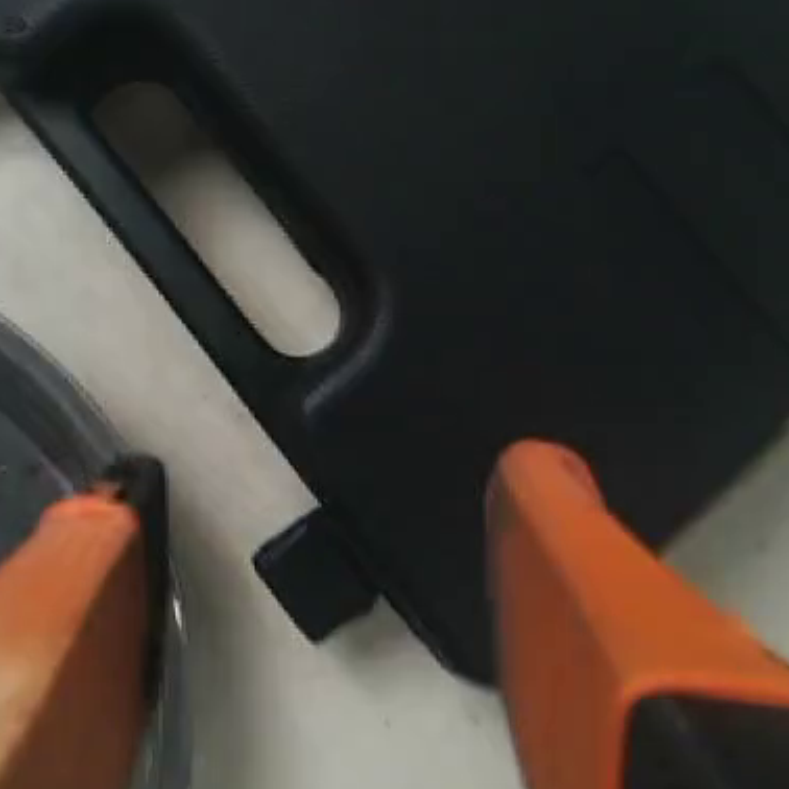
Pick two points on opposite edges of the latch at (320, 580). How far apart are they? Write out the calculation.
Physical size ≈ 2.8 cm
Opposite edges: (286, 529), (347, 621)
Apparent size = √((347 - 286)² + (621 - 529)²) = 110 px
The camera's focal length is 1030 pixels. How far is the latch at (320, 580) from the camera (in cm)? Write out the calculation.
Depth = focal length × physical size / apparent size = 1030 × 2.8 / 110 = 26.2 cm
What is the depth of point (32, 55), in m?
0.258
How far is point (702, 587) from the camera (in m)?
0.300
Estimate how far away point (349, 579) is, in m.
0.264
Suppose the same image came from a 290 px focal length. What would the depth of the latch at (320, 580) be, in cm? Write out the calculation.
Depth = focal length × physical size / apparent size = 290 × 2.8 / 110 = 7.4 cm
